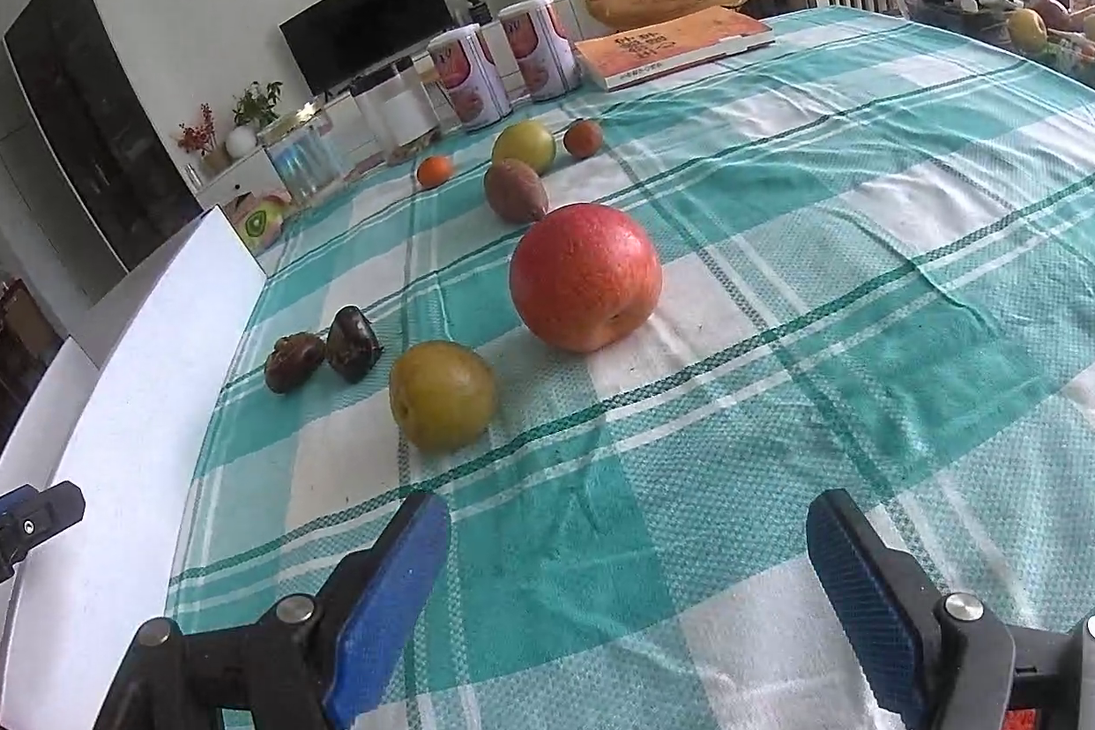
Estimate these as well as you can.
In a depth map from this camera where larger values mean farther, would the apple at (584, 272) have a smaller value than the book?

yes

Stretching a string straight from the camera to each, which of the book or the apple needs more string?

the book

